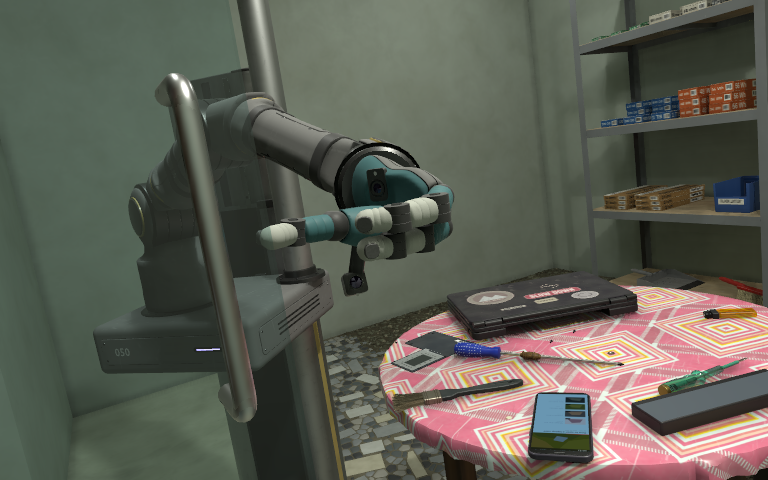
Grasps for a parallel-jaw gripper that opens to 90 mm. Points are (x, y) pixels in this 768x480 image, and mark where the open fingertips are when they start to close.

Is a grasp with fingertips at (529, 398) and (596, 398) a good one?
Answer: No

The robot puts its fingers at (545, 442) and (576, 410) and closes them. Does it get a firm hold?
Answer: No

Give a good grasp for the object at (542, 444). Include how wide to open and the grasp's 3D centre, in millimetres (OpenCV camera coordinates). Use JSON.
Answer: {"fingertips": [[525, 424], [599, 427]], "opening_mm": 90, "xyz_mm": [229, 239, 697]}

